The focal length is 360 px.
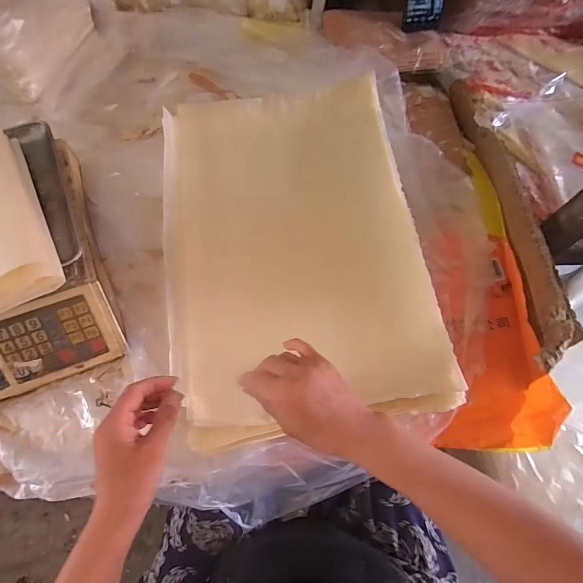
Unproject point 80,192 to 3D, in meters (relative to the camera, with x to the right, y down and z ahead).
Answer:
(-0.286, -0.131, 0.472)

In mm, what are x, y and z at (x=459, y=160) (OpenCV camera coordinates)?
(286, -224, 665)

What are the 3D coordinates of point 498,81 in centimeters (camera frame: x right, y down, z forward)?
(37.8, -38.6, 72.1)

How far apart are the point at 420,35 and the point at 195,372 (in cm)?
74.4

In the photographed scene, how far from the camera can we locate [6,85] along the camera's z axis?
57.6 cm

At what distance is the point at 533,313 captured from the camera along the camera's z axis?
500mm

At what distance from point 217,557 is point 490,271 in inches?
21.21

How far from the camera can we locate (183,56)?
69.0 centimetres

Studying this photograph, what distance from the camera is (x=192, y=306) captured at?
0.468 m

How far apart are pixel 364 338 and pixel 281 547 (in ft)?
0.852

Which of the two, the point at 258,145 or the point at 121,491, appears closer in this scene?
the point at 121,491

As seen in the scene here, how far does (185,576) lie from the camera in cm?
40.1

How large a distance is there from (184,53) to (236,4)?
0.175 metres

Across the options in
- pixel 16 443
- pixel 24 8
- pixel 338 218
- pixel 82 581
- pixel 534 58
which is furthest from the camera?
pixel 534 58

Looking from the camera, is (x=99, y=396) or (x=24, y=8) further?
(x=24, y=8)

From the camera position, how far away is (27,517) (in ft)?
2.439

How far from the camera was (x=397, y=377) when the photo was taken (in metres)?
0.453

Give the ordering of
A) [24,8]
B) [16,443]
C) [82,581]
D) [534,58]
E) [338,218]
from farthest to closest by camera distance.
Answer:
[534,58] > [24,8] > [338,218] > [16,443] > [82,581]

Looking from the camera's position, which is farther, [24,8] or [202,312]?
[24,8]

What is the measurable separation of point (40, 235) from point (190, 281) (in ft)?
0.586

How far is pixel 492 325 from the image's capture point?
0.555 meters

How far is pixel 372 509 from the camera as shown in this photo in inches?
18.05

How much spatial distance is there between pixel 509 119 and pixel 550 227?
0.715 feet
